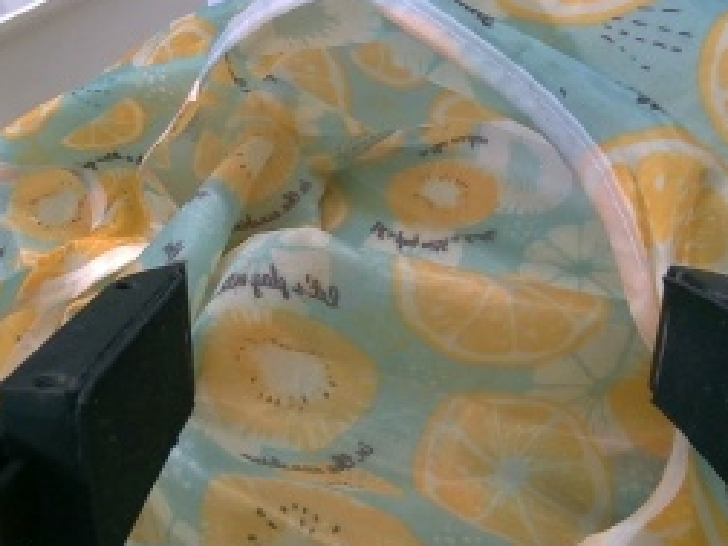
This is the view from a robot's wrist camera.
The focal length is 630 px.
- Based on this photo, what's the distance between the point at (44,403) and the point at (443,417)? Measure in centimetres. Roughly is fine. Reply in plain English.
- Best guess: 11 cm.
- Based on this photo, what's the distance between the point at (622,368) and the point at (105,41)? Measure in centimetres. Roughly is fine. Reply in plain English.
- Best guess: 27 cm.
- Based on this photo, what's the distance between the point at (680,304) and the point at (434,30)? Measure in centimetres. Roughly is fine. Reply in plain English.
- Best guess: 8 cm.
- Distance of the point at (622,368) from the lens? Measure in centimetres. Roughly is fine. Reply in plain English.
- Around 15 cm.
